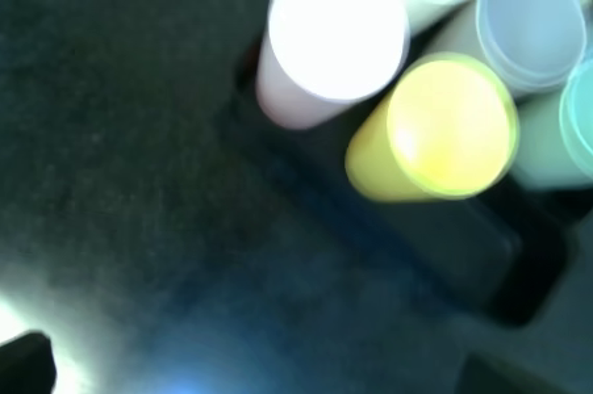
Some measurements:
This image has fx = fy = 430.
how wide the yellow cup is, in cm? Leave out the unit.

7.4

Q: distance between the black tray at (x=489, y=243) and the yellow cup at (x=431, y=149), in cm? Leave out the unit.

12.4

What depth does the camera see the yellow cup at, in cm? Leave out the unit.

22.9

